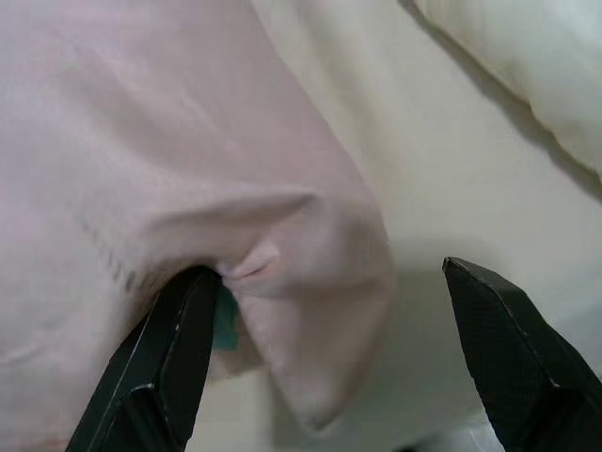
Input: Please determine how far apart the surface at <354, 258> and the surface at <193, 156> are.
Output: 5.0 centimetres
Input: What is the Euclidean distance between the surface at <483, 381> and the surface at <87, 313>?
Output: 9.3 centimetres
Input: is the surface at <198, 121> closer than 4.9 centimetres to the camera
(yes/no)
Output: no
Input: Could you estimate how far the surface at <23, 389> is from the camera?
Output: 9.8 centimetres
Input: Please compute the straight-line distance between the surface at <22, 98> and the surface at <23, 389>.
Output: 7.4 centimetres
Input: What's the range from the camera to the surface at <354, 258>?
Output: 10.5 centimetres
Input: Depth estimate for the surface at <193, 156>, please.
Output: 9.2 centimetres
